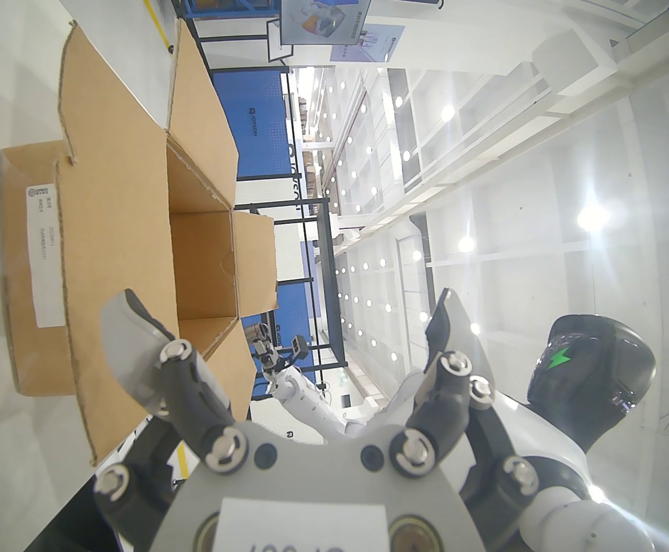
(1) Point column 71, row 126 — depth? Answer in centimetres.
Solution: 11.1 cm
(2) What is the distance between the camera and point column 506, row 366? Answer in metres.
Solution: 3.769 m
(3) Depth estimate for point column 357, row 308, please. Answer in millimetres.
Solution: 6756 mm
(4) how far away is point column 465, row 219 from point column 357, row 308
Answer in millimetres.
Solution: 3432 mm
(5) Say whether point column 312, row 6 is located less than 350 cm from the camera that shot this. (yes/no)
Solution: Yes
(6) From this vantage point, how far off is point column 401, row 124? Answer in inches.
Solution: 187.9 in
